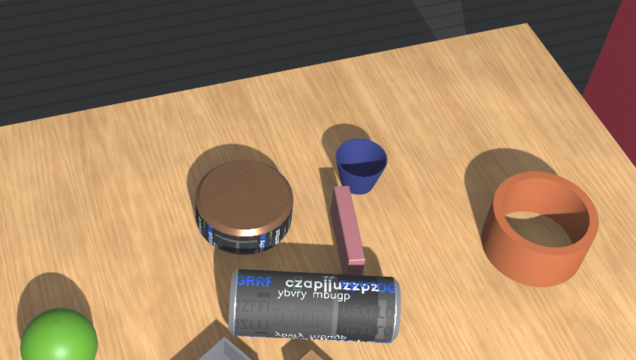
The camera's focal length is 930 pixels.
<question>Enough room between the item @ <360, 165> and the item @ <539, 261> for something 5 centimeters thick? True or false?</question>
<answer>true</answer>
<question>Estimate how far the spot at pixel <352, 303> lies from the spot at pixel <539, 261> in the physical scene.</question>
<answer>roughly 17 centimeters</answer>
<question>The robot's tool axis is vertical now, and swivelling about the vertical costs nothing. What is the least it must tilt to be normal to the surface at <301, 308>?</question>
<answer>roughly 38 degrees</answer>
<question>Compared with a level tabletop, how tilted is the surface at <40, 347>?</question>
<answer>roughly 37 degrees</answer>
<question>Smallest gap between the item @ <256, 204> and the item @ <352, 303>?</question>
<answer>roughly 4 centimeters</answer>
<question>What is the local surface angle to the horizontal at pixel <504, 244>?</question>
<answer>roughly 90 degrees</answer>
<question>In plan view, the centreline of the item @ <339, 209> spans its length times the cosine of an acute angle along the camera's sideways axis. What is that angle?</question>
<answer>roughly 82 degrees</answer>
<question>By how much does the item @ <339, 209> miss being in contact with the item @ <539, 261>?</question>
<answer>roughly 12 centimeters</answer>
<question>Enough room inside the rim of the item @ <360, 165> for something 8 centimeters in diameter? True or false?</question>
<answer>false</answer>
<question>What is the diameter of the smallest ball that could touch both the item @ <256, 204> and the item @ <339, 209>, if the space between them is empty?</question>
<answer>roughly 4 centimeters</answer>
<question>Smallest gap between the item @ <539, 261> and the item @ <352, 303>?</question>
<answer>roughly 10 centimeters</answer>
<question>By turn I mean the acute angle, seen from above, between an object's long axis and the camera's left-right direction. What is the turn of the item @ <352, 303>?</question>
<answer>roughly 0 degrees</answer>
